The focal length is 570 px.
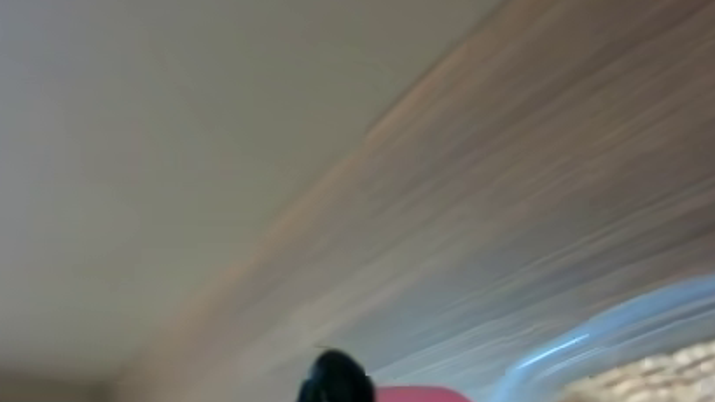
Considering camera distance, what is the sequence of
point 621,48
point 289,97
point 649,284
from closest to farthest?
point 649,284 < point 621,48 < point 289,97

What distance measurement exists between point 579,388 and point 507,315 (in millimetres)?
108

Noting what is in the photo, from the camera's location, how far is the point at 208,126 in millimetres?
535

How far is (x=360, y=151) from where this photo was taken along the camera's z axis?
21.51 inches

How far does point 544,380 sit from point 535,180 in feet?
0.509

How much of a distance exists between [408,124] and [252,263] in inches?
11.13

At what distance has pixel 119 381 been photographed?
99.7 cm

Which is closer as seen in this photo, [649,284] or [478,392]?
[649,284]

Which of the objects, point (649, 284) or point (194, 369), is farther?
point (194, 369)

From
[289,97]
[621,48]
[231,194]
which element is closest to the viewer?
[621,48]

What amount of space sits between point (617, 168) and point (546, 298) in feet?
0.273

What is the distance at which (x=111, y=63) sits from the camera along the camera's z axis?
0.466 m

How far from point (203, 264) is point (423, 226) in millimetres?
396

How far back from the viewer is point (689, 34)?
30.6cm

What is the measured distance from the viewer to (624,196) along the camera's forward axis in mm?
308

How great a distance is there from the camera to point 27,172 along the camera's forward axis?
565 millimetres

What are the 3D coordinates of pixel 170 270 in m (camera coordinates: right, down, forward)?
(-0.245, 0.091, 0.739)

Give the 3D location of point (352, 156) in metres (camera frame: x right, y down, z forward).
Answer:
(-0.005, -0.042, 0.556)

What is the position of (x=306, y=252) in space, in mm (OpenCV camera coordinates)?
(-51, 53, 573)

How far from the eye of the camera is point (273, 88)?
503mm

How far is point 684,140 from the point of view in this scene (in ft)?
0.952

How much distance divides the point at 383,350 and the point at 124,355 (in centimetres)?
69.9

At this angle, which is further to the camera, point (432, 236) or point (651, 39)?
point (432, 236)
